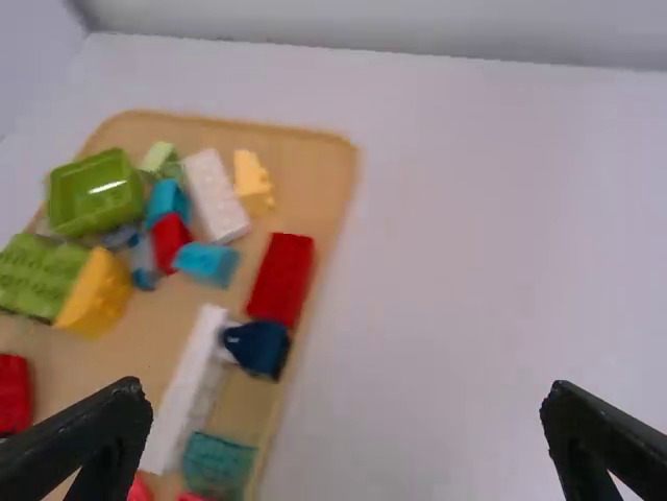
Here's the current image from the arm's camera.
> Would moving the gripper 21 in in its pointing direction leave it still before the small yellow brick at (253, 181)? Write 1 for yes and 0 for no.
0
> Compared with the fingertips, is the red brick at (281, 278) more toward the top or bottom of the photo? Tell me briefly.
The red brick at (281, 278) is nearer the top of the photo than the fingertips.
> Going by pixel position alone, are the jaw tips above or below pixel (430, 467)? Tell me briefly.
The jaw tips appear above pixel (430, 467) in the photo.
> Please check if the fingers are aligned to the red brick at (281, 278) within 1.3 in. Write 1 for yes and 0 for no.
0
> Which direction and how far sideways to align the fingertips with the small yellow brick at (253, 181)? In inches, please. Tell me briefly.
Around 2.7 in left.
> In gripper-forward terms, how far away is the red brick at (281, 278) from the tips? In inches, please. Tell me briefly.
About 6.8 in along the axis.
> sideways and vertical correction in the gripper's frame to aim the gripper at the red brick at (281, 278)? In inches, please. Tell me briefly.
It's 1.6 in left and 2.5 in down.
